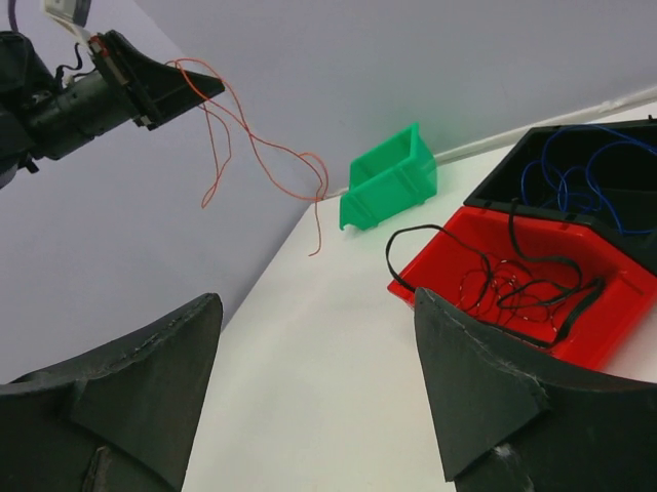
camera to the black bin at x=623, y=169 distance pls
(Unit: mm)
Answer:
Approximately 375 mm
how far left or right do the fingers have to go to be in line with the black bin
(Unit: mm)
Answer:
Right by 280 mm
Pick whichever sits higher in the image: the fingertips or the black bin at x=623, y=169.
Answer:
The black bin at x=623, y=169
